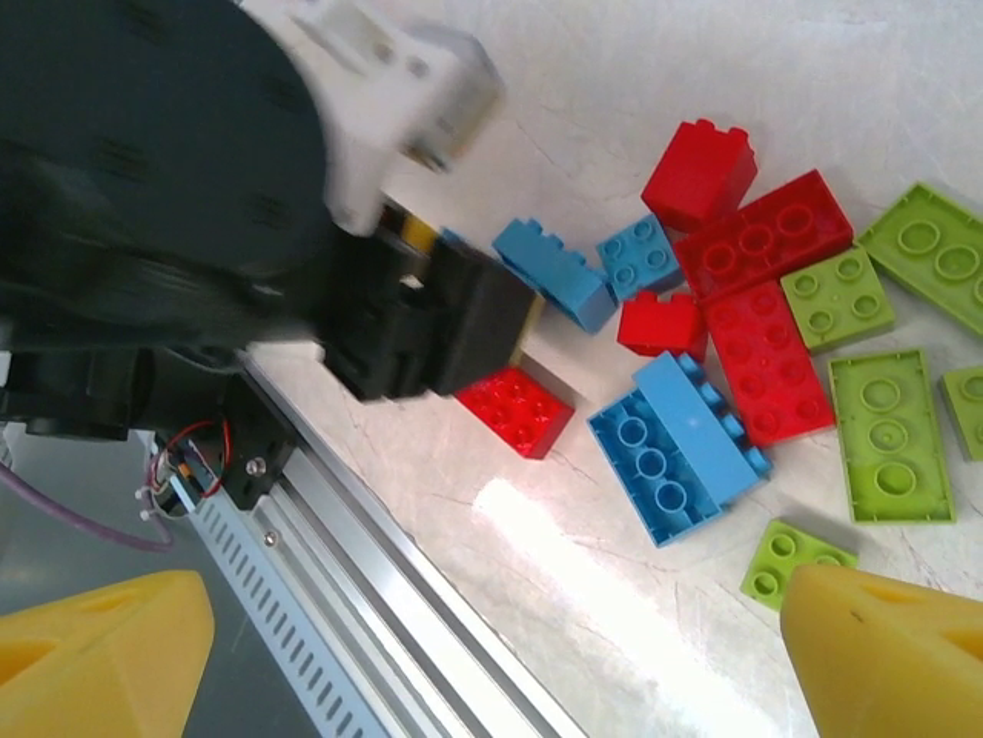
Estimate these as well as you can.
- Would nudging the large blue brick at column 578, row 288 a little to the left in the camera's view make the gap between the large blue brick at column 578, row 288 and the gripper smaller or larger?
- smaller
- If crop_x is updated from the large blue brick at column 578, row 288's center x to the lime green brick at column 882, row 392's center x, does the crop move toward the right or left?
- right
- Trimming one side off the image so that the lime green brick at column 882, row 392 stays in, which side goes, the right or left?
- left
